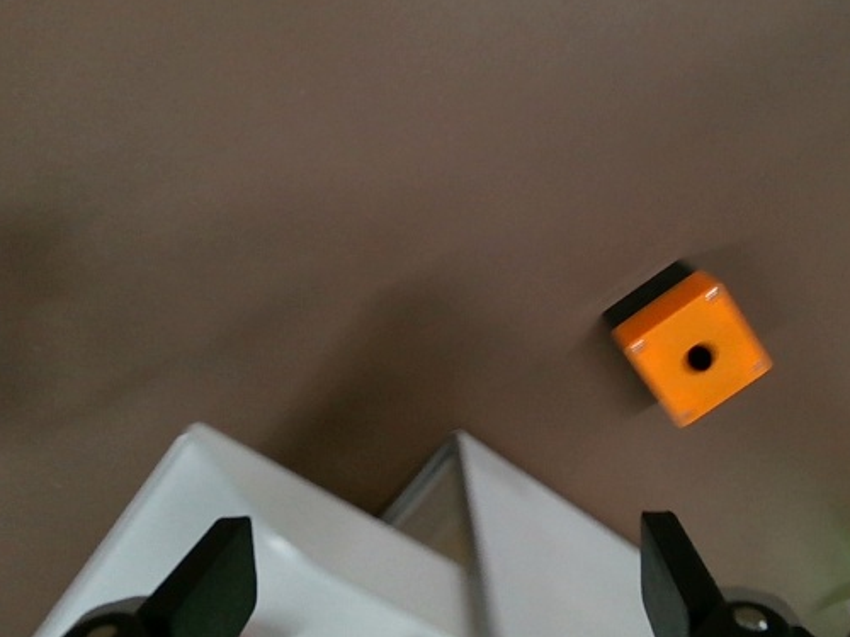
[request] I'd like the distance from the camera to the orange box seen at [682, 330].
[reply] 43.3 cm
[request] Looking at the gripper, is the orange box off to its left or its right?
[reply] Right
